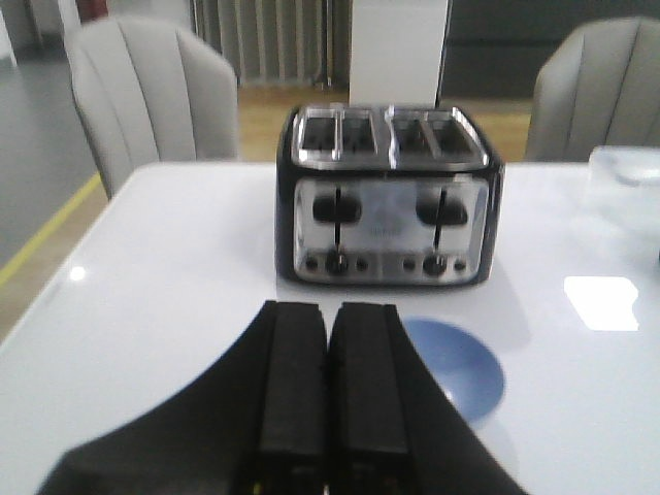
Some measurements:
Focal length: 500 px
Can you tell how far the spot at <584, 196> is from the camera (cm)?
Approx. 85 cm
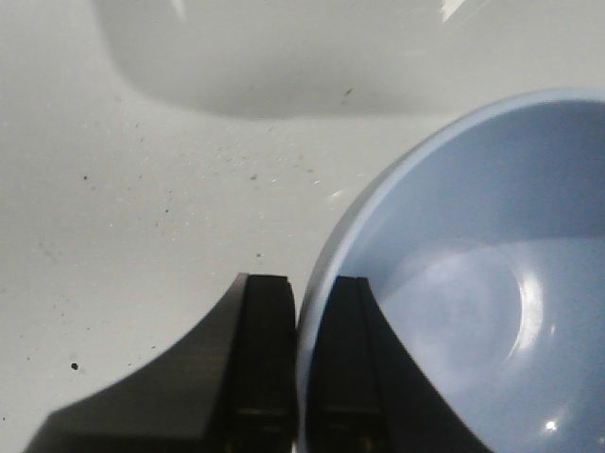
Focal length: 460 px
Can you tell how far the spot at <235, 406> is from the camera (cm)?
Approx. 7 cm
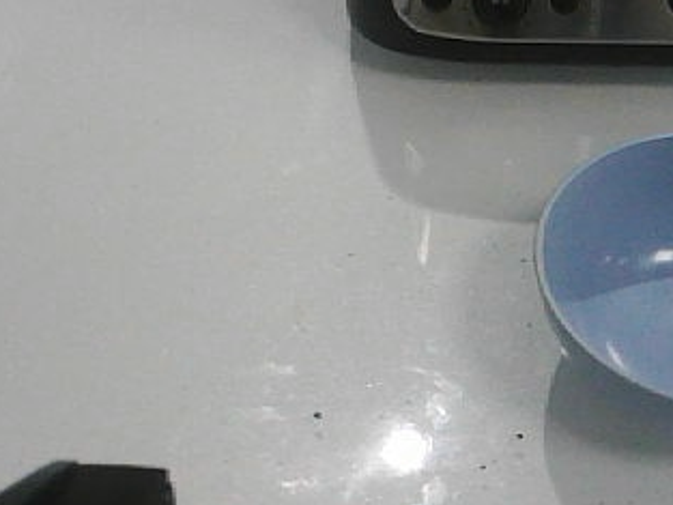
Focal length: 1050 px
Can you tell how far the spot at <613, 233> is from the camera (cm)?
Approx. 43 cm
